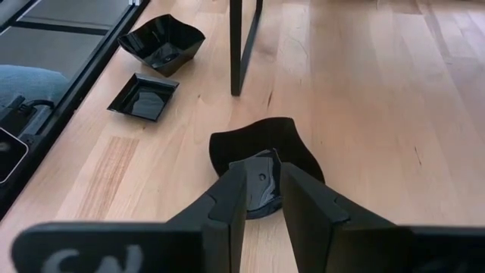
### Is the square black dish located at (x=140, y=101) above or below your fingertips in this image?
above

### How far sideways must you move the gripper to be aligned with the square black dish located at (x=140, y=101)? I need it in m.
left: 0.130 m

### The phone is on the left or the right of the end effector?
left

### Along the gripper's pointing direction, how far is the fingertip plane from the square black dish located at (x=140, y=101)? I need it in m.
0.192 m

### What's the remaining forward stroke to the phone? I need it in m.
0.117 m

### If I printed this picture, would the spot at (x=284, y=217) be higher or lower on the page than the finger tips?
lower

